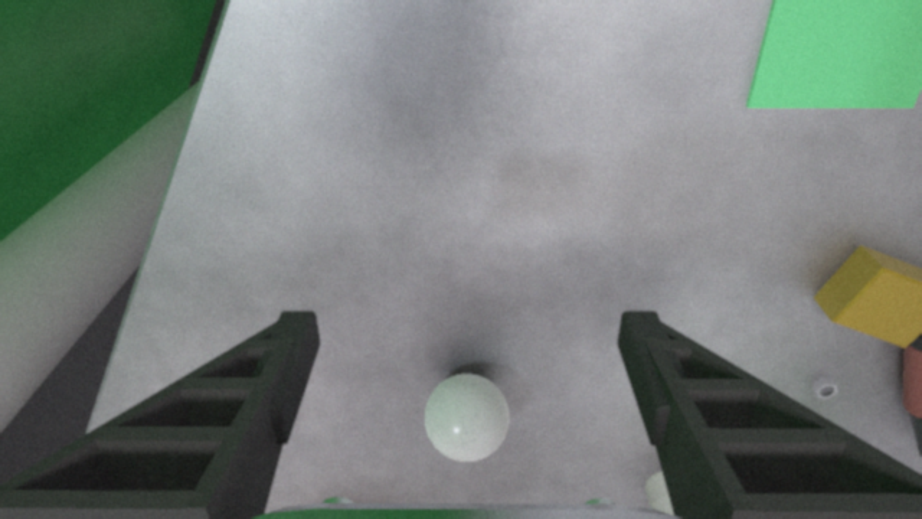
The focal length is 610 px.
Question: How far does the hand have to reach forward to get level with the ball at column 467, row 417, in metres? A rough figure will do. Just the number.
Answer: 0.08

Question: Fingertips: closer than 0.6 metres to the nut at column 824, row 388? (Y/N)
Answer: Y.

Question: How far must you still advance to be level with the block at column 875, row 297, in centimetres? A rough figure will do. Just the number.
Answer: 9

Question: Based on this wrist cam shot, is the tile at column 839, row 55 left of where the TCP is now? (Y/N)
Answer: N.

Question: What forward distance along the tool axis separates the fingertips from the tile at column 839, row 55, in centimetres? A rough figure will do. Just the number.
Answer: 11

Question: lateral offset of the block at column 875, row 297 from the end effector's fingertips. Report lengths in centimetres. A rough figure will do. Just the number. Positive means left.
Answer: -17

